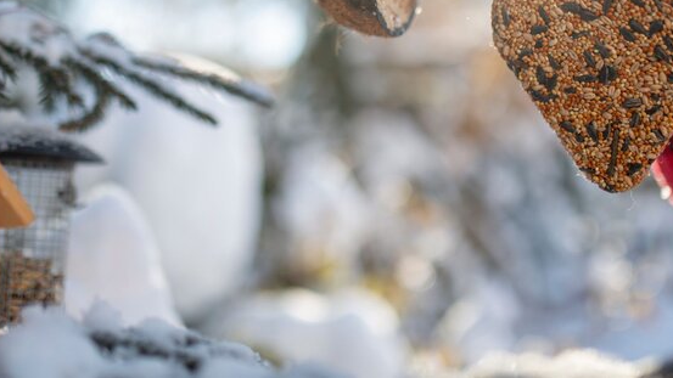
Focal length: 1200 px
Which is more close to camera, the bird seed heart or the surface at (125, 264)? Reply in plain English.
The bird seed heart sits closer.
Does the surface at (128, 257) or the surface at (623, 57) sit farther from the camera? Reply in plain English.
I think the surface at (128, 257).
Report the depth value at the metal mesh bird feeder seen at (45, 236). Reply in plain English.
I'd estimate 0.953 metres.
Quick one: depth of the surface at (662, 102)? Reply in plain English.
Its depth is about 0.693 metres.
